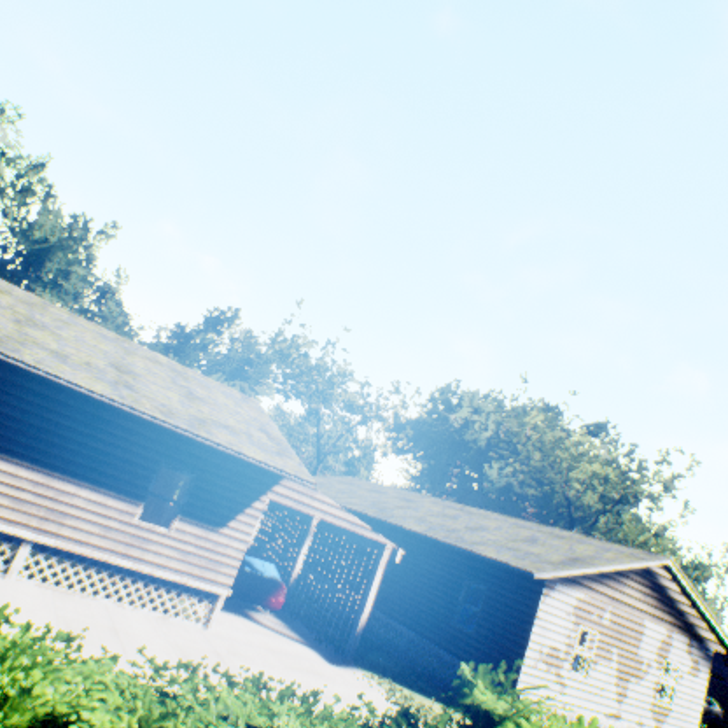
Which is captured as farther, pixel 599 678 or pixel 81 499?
pixel 599 678

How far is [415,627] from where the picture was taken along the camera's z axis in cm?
2042

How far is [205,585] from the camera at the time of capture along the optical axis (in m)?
14.1

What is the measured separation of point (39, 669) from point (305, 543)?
18.2 metres

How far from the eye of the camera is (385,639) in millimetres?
21392

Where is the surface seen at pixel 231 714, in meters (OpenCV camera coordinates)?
(-1.05, 2.76, 4.26)

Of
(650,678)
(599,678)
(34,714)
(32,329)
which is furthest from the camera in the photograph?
(650,678)

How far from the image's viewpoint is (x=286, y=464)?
1475 cm

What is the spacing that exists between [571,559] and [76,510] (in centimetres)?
1477

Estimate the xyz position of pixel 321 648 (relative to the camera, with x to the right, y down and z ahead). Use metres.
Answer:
(-1.39, 8.91, 17.20)

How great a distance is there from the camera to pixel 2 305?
13946mm

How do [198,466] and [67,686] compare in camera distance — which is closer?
[67,686]

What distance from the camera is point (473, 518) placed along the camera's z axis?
80.1ft

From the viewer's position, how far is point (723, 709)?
156 feet

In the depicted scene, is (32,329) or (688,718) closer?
(32,329)

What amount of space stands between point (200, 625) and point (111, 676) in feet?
38.1

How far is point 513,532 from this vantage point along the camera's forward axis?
72.0 feet

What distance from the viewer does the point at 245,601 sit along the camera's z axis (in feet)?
59.5

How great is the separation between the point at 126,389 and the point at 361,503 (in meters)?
15.4

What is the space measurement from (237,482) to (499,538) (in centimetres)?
1069

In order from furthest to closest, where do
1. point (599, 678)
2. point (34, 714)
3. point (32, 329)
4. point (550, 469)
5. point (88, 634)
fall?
point (550, 469)
point (599, 678)
point (32, 329)
point (88, 634)
point (34, 714)

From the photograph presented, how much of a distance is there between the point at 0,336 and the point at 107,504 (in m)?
4.54

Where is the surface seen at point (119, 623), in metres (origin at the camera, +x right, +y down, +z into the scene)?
(-5.46, 5.81, 12.01)
